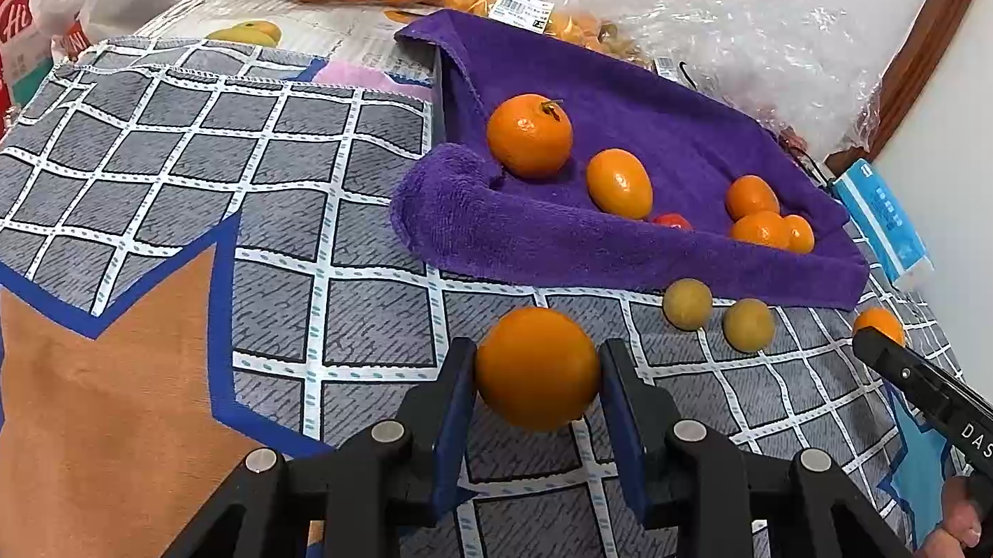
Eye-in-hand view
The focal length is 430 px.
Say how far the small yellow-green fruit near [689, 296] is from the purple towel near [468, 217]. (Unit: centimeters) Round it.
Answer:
11
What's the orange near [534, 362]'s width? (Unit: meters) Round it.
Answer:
0.03
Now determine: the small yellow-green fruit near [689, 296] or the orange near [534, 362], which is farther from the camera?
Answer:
small yellow-green fruit
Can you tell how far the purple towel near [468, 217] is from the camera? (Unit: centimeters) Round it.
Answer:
15
